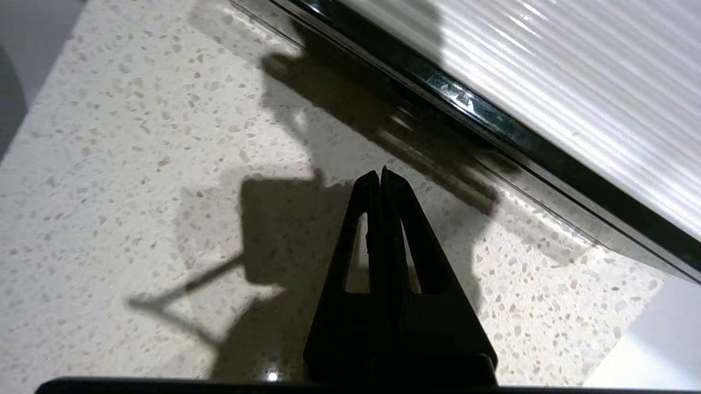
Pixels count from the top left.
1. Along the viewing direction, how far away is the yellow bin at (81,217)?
I can't spot any yellow bin.
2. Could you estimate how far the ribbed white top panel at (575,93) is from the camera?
107 millimeters from the camera.
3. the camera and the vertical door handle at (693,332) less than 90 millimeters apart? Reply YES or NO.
The camera can't see the vertical door handle from here.
